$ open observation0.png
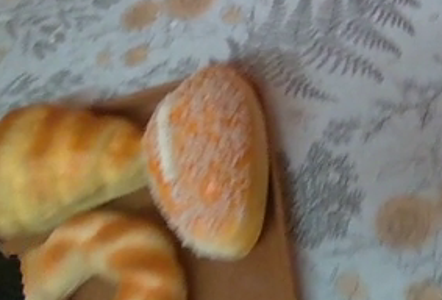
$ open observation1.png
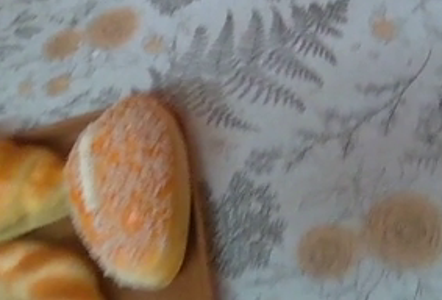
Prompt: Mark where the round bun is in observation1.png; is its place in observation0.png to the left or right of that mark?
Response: right

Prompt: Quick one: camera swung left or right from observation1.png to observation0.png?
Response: left

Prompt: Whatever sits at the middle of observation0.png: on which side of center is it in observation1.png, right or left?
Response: left

